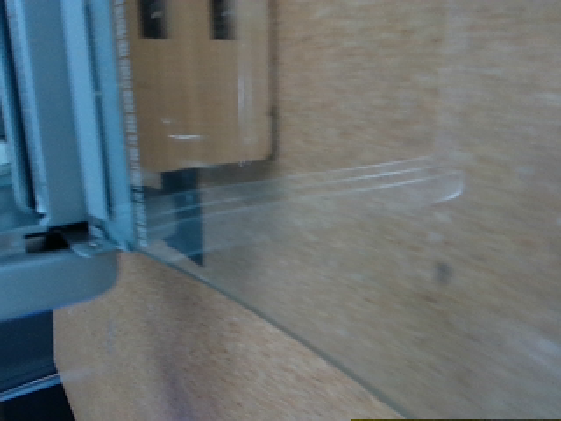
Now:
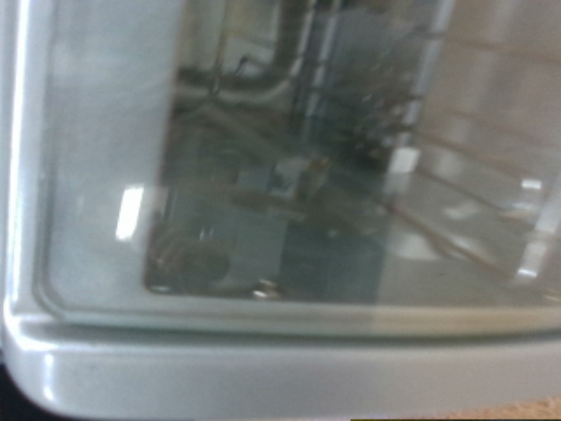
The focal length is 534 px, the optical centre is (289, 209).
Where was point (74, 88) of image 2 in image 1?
out of view
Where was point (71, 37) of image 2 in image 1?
out of view
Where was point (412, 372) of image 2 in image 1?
out of view
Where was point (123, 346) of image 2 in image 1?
out of view
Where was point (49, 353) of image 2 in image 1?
out of view
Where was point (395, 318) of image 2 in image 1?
out of view
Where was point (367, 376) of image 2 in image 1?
out of view
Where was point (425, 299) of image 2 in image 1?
out of view
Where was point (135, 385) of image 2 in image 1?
out of view
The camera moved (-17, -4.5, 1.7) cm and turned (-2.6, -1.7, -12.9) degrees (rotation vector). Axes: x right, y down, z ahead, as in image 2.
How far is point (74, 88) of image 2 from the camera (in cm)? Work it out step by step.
Match in image 1: out of view, so can't triangulate
Estimated depth ≈ 8.2 cm
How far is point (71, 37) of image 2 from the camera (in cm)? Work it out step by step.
Match in image 1: out of view, so can't triangulate
Estimated depth ≈ 7.9 cm
